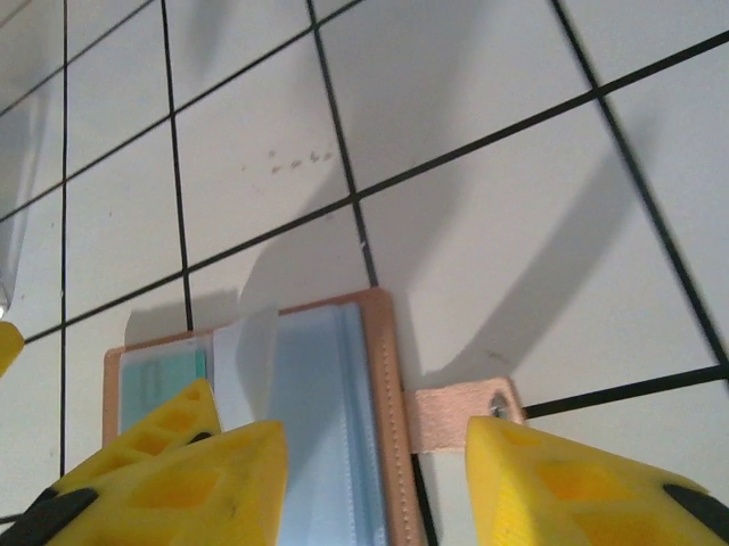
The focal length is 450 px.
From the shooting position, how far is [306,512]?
0.167m

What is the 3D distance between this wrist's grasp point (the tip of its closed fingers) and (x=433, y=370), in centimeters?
7.5

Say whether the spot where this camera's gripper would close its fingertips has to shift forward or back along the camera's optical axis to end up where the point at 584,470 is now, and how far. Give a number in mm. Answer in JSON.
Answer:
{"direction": "back", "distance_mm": 24}

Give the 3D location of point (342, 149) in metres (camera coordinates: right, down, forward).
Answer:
(-0.010, -0.058, 0.203)

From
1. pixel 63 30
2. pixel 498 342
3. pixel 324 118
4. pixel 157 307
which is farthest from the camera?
pixel 63 30

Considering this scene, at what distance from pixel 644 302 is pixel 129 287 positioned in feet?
0.794

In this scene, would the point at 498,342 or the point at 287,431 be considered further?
the point at 287,431

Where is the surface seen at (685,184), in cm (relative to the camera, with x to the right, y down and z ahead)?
(10.2, -3.0, 14.1)

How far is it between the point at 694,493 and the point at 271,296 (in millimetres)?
168

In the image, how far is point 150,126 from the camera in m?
0.269

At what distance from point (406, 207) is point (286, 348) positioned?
0.251ft

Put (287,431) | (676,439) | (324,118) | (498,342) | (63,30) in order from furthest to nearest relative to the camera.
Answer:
(63,30) → (324,118) → (287,431) → (498,342) → (676,439)

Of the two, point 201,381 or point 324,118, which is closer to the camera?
point 201,381

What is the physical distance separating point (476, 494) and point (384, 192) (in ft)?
0.425

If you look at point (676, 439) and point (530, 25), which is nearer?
point (676, 439)

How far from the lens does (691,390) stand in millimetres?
130

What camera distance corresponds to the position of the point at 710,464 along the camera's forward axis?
12.5 centimetres

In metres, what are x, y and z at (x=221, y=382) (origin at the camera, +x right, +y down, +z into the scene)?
(-0.063, 0.046, 0.198)

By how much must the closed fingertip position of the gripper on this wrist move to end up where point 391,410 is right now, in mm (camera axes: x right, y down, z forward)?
(8, 14, 71)

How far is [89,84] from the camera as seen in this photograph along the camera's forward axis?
0.309 metres

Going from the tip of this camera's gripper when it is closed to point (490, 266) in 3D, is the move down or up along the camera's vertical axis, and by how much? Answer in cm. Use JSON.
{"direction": "up", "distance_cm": 3.8}

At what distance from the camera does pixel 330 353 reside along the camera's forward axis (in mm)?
176

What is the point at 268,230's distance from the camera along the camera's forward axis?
21.2 cm

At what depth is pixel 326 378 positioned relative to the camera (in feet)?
0.570

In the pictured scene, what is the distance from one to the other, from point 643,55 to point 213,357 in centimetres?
20.8

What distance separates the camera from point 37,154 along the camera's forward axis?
321 mm

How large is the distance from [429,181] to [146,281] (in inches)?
6.36
